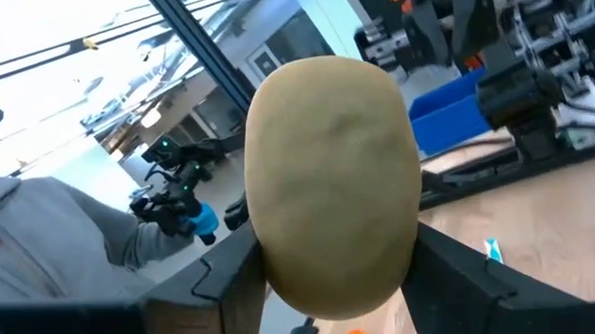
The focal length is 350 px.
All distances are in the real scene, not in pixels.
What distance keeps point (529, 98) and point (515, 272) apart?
454 millimetres

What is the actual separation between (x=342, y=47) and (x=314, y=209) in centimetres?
517.7

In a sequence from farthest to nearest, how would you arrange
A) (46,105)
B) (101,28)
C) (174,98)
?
1. (174,98)
2. (46,105)
3. (101,28)

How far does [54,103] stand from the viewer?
380.3cm

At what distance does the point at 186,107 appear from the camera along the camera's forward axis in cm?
491.1

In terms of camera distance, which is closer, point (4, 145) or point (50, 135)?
point (4, 145)

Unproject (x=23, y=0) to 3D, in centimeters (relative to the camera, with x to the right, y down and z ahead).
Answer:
(-213.2, -129.7, 264.4)

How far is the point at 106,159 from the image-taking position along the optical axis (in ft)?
14.332

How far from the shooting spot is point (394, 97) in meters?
0.077

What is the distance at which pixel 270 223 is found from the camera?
8.2 cm

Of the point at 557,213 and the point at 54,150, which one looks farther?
the point at 54,150

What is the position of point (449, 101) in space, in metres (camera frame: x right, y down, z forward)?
(0.967, -0.416, 2.187)

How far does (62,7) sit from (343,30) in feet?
10.893

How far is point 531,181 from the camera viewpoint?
47.7 cm

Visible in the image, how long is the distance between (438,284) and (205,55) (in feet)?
1.962

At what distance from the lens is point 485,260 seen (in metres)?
0.073

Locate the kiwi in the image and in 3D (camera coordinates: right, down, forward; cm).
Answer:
[332,184], at (0.8, 0.4, 7.7)

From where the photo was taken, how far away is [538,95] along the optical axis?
0.426 meters
